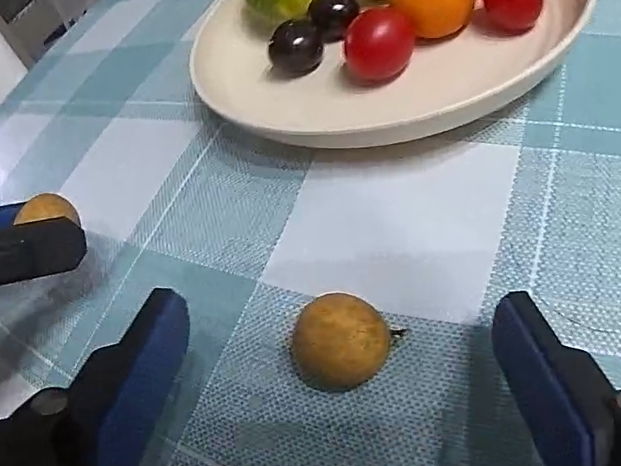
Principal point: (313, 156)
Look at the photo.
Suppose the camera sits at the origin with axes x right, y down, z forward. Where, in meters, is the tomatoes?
(0.016, -0.052, 0.200)
